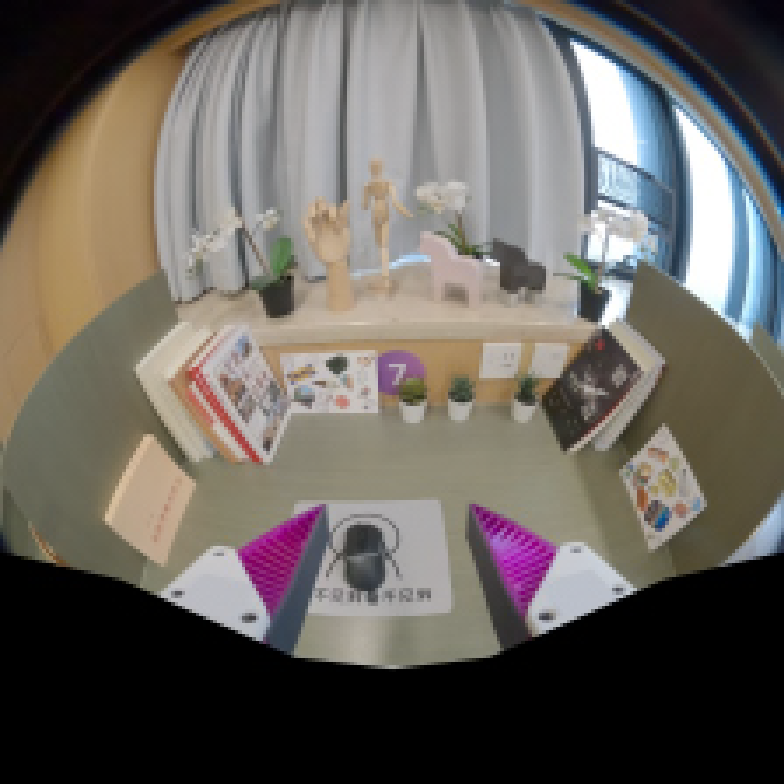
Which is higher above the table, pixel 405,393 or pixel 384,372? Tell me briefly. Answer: Pixel 384,372 is higher.
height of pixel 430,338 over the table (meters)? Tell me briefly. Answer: It's 0.172m up.
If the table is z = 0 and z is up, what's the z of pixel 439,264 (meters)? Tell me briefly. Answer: Its height is 0.296m.
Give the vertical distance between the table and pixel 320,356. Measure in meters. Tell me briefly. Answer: Its height is 0.138m.
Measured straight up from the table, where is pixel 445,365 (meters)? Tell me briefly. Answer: It's 0.107m up.
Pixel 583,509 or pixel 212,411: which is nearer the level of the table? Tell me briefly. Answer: It's pixel 583,509.
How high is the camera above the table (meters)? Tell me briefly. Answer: It's 0.466m up.
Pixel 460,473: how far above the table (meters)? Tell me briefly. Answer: Its height is 0.000m.
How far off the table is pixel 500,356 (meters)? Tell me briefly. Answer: Its height is 0.132m.
